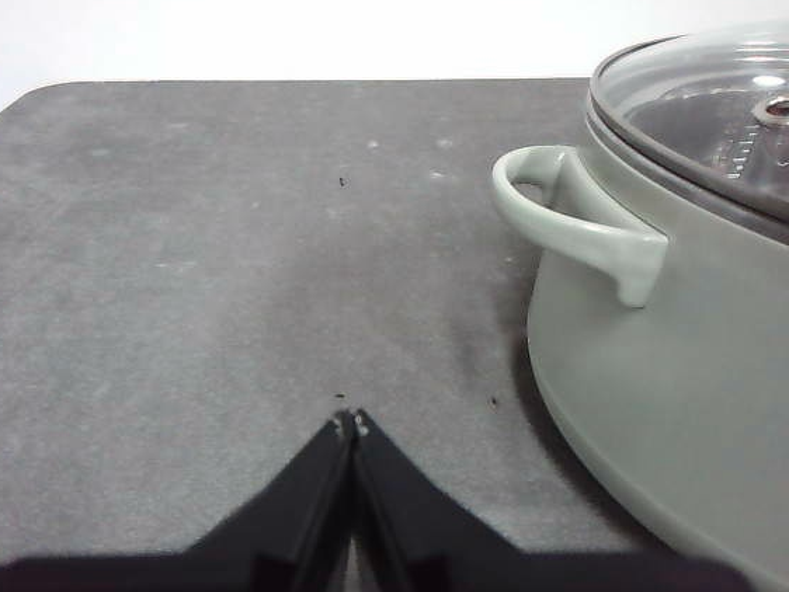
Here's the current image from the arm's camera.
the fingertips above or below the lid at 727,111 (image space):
Below.
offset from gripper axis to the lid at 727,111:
Right by 0.167 metres / up by 0.052 metres.
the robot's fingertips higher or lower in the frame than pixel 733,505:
Higher.
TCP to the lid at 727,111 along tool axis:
0.181 metres.
